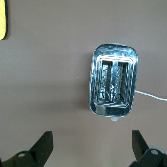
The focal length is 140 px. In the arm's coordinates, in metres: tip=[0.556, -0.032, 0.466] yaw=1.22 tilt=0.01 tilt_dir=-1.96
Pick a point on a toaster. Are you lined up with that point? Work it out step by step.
Toaster: pixel (112, 84)
Going straight down, the gripper lands at: (97, 91)
Gap right in the picture ≈ 0.051 m
Gap up in the picture ≈ 0.026 m
Picture right, in the arm's axes = (cos(yaw), sin(yaw)) = (cos(1.22), sin(1.22)) = (0.344, 0.939)
Picture up, in the arm's axes = (-sin(yaw), cos(yaw)) = (-0.939, 0.344)
Move = gap right * picture right + gap up * picture up = 0.051 * (0.344, 0.939) + 0.026 * (-0.939, 0.344) = (-0.007, 0.057) m
Target = tip + move = (0.556, -0.032) + (-0.007, 0.057) = (0.549, 0.025) m
Distance to move = sqrt((-0.007)^2 + 0.057^2) = 0.057 m
Lined up (within 0.02 m)? 0.057 >= 0.02, so no
